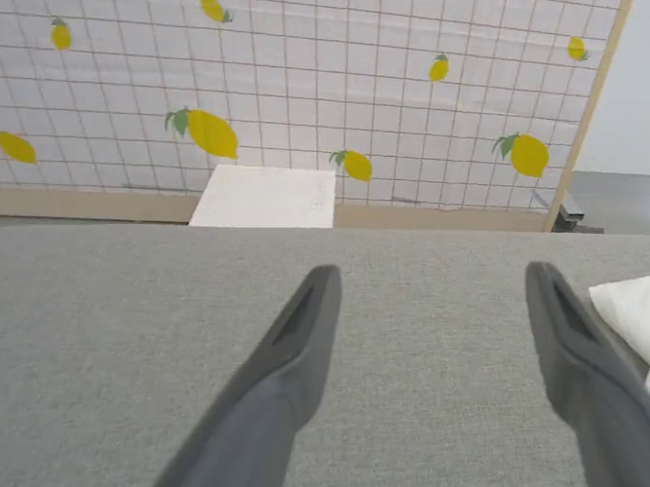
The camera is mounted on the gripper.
Looking at this photo, what's the depth of the spot at pixel (1, 157)?
Options: 944 mm | 1413 mm
944 mm
Please tell me the depth of the spot at pixel (481, 101) as seen from the camera.
Options: 1726 mm | 813 mm | 1185 mm
813 mm
Depth comparison between the spot at pixel (591, 109) and the spot at pixel (619, 317): which is farther?
Options: the spot at pixel (591, 109) | the spot at pixel (619, 317)
the spot at pixel (591, 109)
Please determine whether the spot at pixel (347, 50) is closer to the camera than the spot at pixel (619, 206).
Options: No | Yes
Yes
How far back from the lens is the spot at pixel (278, 349)?
Options: 182 mm | 84 mm
84 mm
Estimate the true distance between the spot at pixel (347, 50) and the spot at pixel (481, 101).
Options: 249 mm | 169 mm
249 mm
